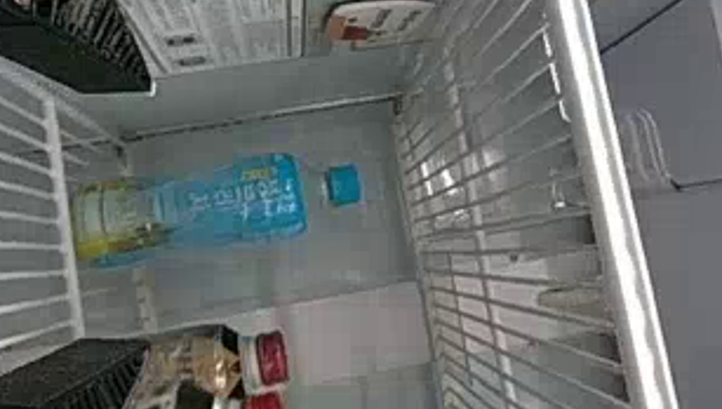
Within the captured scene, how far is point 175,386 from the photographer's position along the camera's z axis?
23.1 centimetres

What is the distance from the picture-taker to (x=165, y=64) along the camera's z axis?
0.352 metres

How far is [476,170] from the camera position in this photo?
1.167 ft

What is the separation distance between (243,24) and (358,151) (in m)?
0.240

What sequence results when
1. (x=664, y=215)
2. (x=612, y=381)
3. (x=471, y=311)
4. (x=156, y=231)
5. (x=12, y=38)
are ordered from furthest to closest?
(x=612, y=381) → (x=664, y=215) → (x=471, y=311) → (x=156, y=231) → (x=12, y=38)

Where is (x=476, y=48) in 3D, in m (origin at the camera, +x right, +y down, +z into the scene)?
(0.071, -0.097, 0.323)

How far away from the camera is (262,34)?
13.16 inches

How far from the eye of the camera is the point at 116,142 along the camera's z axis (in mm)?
471

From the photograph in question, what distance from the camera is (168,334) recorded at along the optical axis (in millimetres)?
356

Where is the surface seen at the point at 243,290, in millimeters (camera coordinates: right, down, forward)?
(-123, 89, 522)

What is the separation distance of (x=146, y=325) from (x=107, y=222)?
182mm

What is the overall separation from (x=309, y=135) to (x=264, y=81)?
11.9 centimetres

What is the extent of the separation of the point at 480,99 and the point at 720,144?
0.199m

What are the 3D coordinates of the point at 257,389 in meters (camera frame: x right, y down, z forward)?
(-0.074, 0.131, 0.355)

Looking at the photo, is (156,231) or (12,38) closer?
(12,38)

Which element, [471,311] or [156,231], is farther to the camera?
[471,311]

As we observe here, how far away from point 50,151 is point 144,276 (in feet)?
0.647

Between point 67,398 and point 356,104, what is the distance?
0.437 m

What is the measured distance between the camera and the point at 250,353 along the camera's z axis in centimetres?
35.3

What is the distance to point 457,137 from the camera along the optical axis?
372mm

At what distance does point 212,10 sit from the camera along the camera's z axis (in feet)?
0.960

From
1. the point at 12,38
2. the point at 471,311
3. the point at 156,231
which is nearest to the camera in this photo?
the point at 12,38

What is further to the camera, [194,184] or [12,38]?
[194,184]
